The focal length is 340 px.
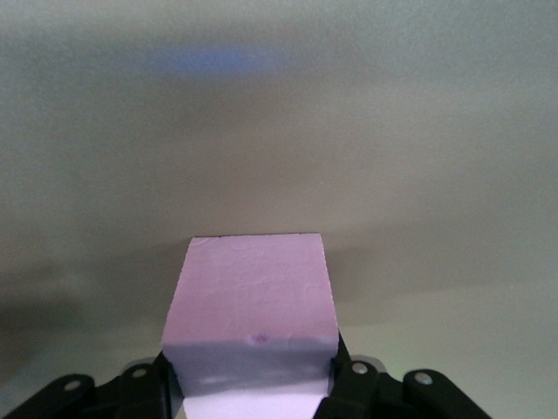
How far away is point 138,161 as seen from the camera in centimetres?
14.0

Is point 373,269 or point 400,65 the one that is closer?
point 400,65

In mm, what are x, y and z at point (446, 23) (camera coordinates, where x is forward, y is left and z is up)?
(116, -58, 65)

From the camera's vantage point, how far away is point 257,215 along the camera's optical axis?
156 millimetres

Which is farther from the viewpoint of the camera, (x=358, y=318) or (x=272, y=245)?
(x=358, y=318)

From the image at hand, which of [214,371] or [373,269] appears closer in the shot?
[214,371]

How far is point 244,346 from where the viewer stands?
116mm

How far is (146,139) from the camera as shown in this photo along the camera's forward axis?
0.442 ft

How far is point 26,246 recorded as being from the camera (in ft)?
0.529

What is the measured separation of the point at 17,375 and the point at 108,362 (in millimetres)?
62

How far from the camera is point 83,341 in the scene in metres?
0.199

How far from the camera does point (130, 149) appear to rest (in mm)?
137

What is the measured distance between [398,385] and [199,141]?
0.114 meters

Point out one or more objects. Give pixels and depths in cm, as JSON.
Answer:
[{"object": "pink block", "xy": [252, 305], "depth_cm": 12.7}]

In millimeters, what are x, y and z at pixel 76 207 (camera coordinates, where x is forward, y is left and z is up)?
(150, 92, 2)

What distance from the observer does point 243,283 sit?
0.445 feet

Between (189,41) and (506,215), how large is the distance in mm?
158

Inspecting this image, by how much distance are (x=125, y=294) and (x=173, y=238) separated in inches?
1.93
